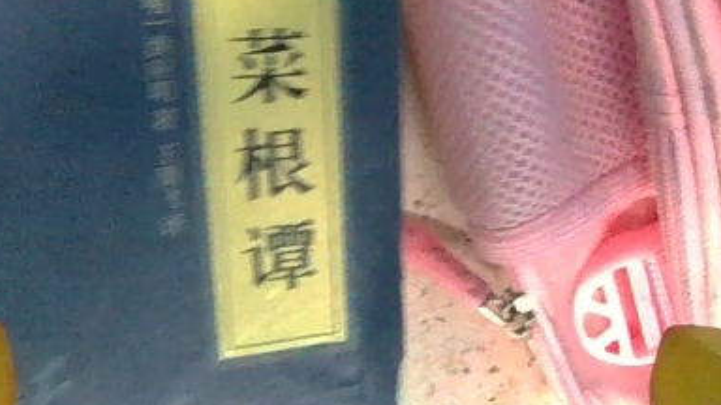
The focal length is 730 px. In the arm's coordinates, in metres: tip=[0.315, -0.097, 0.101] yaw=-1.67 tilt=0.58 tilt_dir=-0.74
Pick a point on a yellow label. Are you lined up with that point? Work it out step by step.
Yellow label: at (265, 154)
Where the gripper would land: (208, 243)
Gap right in the picture ≈ 0.012 m
Gap up in the picture ≈ 0.020 m
Picture right, in the arm's axes = (cos(yaw), sin(yaw)) = (cos(-1.67), sin(-1.67)) = (-0.099, -0.995)
Picture up, in the arm's axes = (-sin(yaw), cos(yaw)) = (0.995, -0.099)
Move = gap right × picture right + gap up × picture up = 0.012 × (-0.099, -0.995) + 0.020 × (0.995, -0.099) = (0.019, -0.014) m
Target = tip + move = (0.315, -0.097) + (0.019, -0.014) = (0.334, -0.111) m
Length of the move = √(0.019² + (-0.014)²) = 0.024 m
Lined up (within 0.02 m)? 0.024 ≥ 0.02, so no
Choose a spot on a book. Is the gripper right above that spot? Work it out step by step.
Book: at (76, 210)
Where the gripper would land: (208, 243)
Gap right in the picture ≈ -0.028 m
Gap up in the picture ≈ 0.008 m
Picture right, in the arm's axes = (cos(yaw), sin(yaw)) = (cos(-1.67), sin(-1.67)) = (-0.099, -0.995)
Picture up, in the arm's axes = (-sin(yaw), cos(yaw)) = (0.995, -0.099)
Move = gap right × picture right + gap up × picture up = -0.028 × (-0.099, -0.995) + 0.008 × (0.995, -0.099) = (0.011, 0.027) m
Target = tip + move = (0.315, -0.097) + (0.011, 0.027) = (0.326, -0.070) m
Length of the move = √(0.011² + 0.027²) = 0.029 m
Lined up (within 0.02 m)? 0.029 ≥ 0.02, so no
